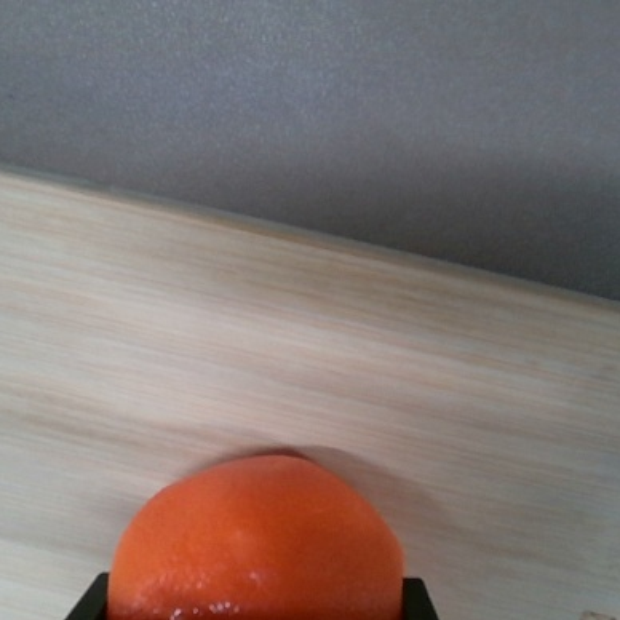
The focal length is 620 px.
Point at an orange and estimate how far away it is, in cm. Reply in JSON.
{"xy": [253, 619], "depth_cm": 12.5}
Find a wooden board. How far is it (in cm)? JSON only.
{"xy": [40, 350], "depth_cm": 16.5}
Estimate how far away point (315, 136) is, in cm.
14.8
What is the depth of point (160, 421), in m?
0.169
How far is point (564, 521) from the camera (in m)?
0.168
